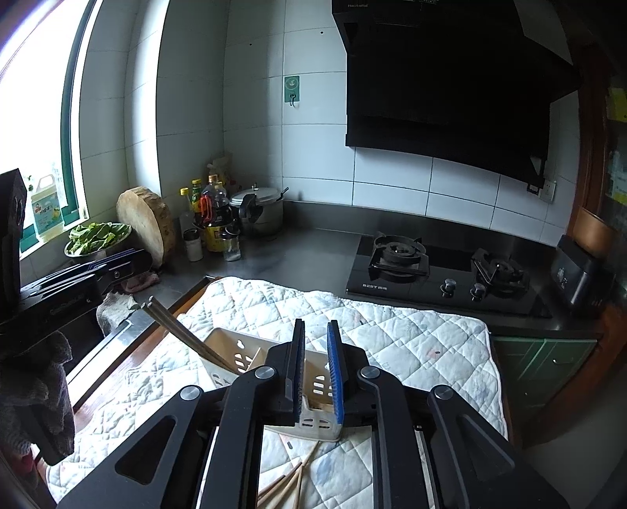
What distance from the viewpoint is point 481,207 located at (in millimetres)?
847

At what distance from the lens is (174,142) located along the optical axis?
0.754 metres

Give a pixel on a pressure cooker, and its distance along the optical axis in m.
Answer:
[260,211], 0.894 m

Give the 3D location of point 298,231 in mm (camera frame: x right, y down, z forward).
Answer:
(-63, -155, 1068)

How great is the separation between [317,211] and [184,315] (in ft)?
2.417

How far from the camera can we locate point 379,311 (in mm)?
554

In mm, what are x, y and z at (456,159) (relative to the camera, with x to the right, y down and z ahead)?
(557, -413, 748)

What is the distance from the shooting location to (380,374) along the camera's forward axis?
78 mm

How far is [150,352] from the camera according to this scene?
0.418m

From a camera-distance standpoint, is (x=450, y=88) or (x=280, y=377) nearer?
(x=280, y=377)

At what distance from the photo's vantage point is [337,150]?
36.91 inches

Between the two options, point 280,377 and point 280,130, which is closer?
point 280,377

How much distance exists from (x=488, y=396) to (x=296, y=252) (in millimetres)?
753

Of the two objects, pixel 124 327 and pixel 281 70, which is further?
pixel 281 70

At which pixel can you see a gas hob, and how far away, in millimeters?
(443, 269), 792 millimeters

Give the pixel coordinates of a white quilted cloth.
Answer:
(392, 333)

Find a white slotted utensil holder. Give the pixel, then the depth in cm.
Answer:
(243, 354), 31.4 cm

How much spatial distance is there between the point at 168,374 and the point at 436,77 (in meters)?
1.189

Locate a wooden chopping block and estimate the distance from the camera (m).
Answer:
[146,223], 0.638 m

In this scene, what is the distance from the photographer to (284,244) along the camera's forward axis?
945mm

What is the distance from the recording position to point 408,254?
77.4 centimetres

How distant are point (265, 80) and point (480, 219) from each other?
115.9 centimetres
